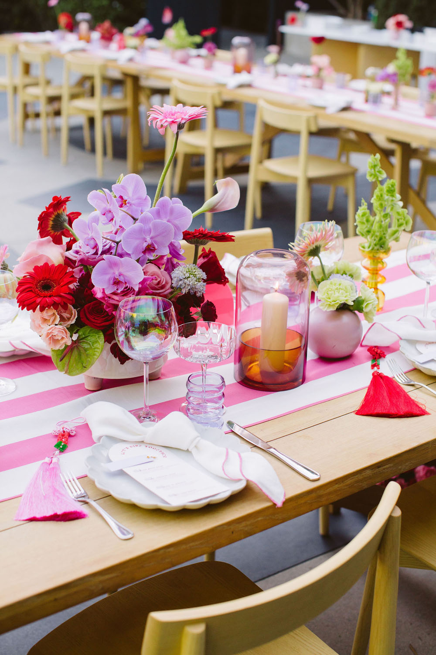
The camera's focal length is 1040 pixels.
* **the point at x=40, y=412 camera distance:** 1.740 m
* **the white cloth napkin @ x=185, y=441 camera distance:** 1.587 m
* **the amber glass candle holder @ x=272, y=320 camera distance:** 1.799 m
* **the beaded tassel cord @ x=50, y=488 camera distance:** 1.523 m
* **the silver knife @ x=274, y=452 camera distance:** 1.614 m
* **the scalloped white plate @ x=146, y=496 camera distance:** 1.488 m
